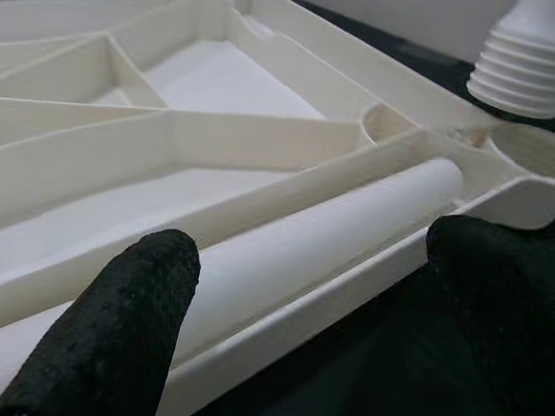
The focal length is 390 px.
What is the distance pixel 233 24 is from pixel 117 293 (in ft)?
1.019

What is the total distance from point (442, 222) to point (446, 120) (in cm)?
16.0

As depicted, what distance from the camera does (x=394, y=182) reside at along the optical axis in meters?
0.171

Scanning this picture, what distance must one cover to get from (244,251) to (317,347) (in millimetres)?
51

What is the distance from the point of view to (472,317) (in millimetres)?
80

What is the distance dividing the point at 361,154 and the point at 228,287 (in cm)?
10.1

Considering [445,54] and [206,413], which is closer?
[206,413]

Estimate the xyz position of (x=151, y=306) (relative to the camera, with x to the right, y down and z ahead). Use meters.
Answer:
(-0.023, 0.018, 0.071)

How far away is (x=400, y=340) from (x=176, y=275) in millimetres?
106

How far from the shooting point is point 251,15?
1.203 feet

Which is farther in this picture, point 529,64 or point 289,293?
point 529,64

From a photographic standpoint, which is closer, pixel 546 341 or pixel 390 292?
pixel 546 341

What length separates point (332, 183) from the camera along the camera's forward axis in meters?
0.181

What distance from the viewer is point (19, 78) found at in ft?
0.670

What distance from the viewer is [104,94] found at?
0.803 ft

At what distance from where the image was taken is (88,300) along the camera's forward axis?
66 mm

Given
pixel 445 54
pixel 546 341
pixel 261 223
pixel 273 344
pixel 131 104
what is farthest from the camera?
pixel 445 54

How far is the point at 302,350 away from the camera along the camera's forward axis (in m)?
0.148

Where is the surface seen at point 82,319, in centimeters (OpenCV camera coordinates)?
(-3.0, 1.7, 6.1)

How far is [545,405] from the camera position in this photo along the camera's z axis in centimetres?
6.0

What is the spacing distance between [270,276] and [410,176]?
0.287 ft

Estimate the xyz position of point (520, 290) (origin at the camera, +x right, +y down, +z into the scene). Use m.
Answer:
(0.042, 0.014, 0.066)

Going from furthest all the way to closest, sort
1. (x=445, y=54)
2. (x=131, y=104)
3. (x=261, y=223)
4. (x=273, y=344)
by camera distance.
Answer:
(x=445, y=54) → (x=131, y=104) → (x=261, y=223) → (x=273, y=344)
